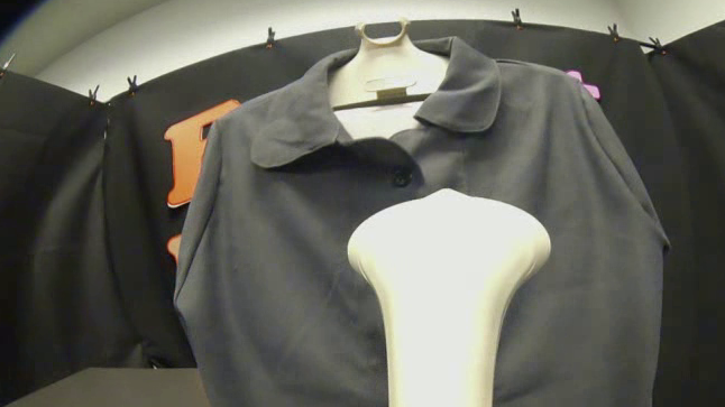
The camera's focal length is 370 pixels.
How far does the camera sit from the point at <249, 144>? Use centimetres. 39.9 cm
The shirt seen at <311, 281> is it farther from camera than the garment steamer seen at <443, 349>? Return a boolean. true
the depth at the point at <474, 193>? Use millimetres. 335 mm
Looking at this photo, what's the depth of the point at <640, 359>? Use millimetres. 224 mm
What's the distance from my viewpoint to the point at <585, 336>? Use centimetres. 26.5 cm
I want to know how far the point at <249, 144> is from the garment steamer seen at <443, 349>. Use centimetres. 35.4 cm
